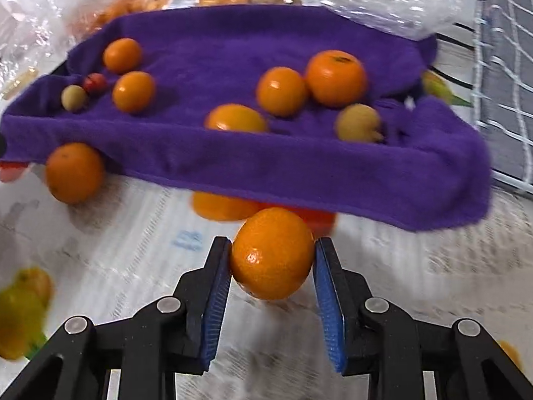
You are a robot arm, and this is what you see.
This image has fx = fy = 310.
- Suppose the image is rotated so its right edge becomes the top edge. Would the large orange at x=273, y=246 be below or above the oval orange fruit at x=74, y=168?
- above
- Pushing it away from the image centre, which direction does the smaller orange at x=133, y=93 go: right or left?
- left
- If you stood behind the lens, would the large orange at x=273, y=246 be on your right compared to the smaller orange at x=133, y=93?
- yes
